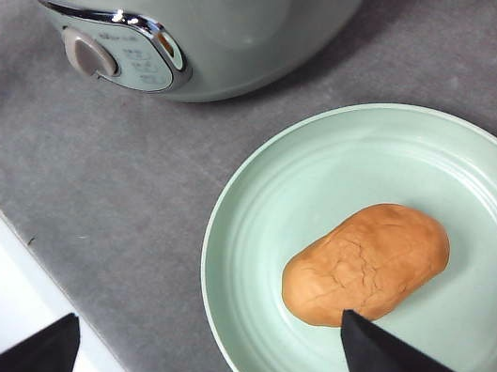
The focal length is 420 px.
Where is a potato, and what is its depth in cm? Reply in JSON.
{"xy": [387, 248], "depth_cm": 21.6}
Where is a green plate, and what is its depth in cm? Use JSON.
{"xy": [349, 159], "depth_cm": 28.1}
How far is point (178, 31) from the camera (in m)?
0.240
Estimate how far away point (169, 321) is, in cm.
30.3
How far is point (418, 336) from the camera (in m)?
0.246
